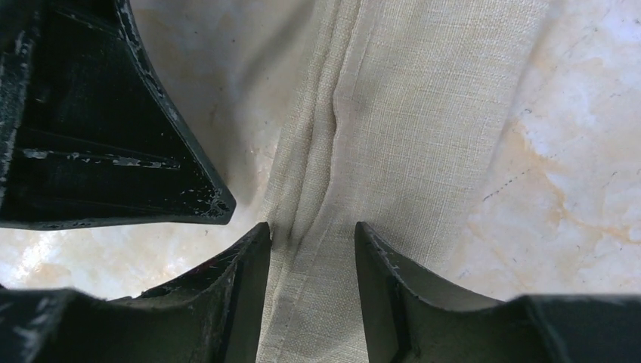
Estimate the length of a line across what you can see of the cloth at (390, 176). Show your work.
True span ≈ 9.2 cm
Opposite edges: (278, 148), (472, 198)
Span in pixels = √((472 - 278)² + (198 - 148)²) = 200 px
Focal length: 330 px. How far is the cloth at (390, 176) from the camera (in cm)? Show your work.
Depth = focal length × true span / span in pixels = 330 × 9.2 / 200 = 15.2 cm
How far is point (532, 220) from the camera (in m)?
0.152
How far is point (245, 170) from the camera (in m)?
0.161
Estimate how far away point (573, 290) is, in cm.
15.7
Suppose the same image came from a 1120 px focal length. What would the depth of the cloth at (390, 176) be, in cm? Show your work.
Depth = focal length × true span / span in pixels = 1120 × 9.2 / 200 = 51.5 cm
